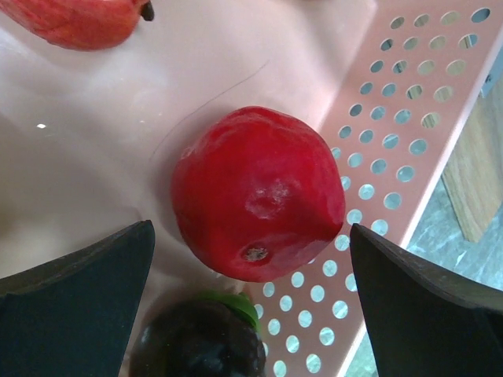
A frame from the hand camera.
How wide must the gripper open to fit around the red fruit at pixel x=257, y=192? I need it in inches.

~2.8in.

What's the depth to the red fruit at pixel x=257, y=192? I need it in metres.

~0.120m.

